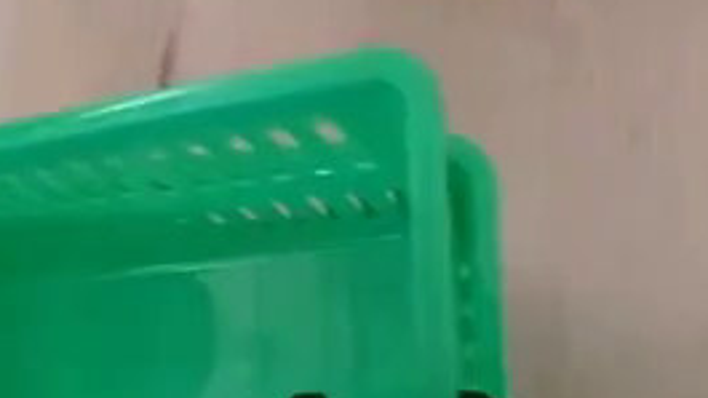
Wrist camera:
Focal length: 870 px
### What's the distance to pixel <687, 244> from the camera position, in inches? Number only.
7.4

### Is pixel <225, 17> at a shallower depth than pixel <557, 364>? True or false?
false

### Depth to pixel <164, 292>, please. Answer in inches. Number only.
7.2

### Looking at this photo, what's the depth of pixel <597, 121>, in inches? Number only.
7.7

